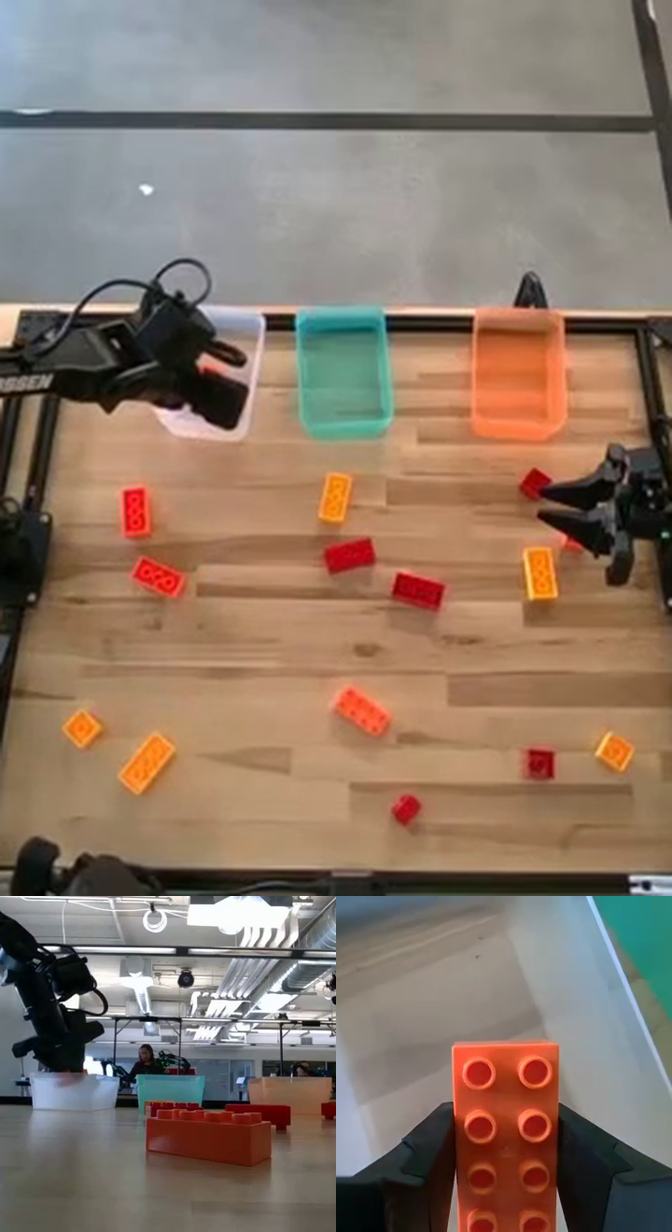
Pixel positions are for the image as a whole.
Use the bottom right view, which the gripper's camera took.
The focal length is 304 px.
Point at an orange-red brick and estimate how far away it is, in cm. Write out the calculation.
Pixel: (507, 1128)
Opposite edges: (455, 1136), (557, 1136)
Span in pixels = 557 - 455 = 102 px
Physical span ~ 3.0 cm
Depth = focal length * physical span / span in pixels = 304 * 3.0 / 102 = 8.9 cm
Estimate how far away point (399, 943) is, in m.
0.174
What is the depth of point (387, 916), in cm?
17.0
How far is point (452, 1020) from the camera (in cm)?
17.0
